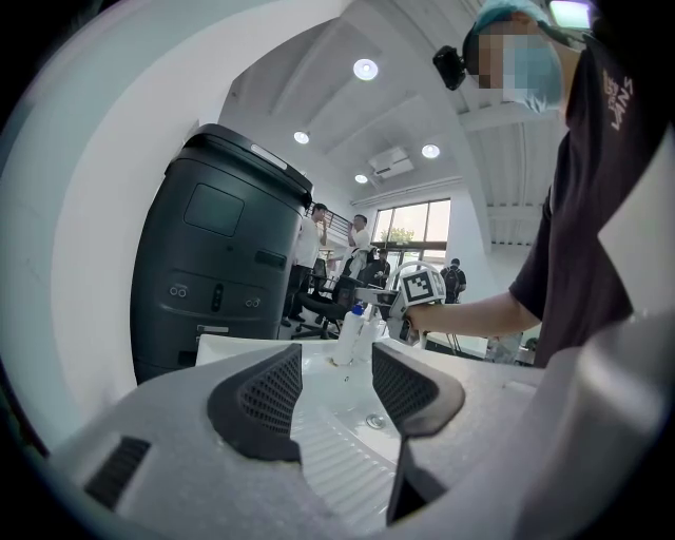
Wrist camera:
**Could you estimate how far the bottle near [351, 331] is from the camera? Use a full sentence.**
From the viewpoint of this photo, the bottle near [351, 331] is 15.9 in away.

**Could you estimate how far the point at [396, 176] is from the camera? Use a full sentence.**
From the viewpoint of this photo, the point at [396, 176] is 218.6 in away.

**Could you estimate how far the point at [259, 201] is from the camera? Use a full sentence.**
From the viewpoint of this photo, the point at [259, 201] is 18.7 in away.

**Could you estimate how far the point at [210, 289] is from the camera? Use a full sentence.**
From the viewpoint of this photo, the point at [210, 289] is 15.7 in away.

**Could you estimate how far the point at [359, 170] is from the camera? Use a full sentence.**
From the viewpoint of this photo, the point at [359, 170] is 225.2 in away.

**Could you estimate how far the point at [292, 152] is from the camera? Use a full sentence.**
From the viewpoint of this photo, the point at [292, 152] is 191.2 in away.

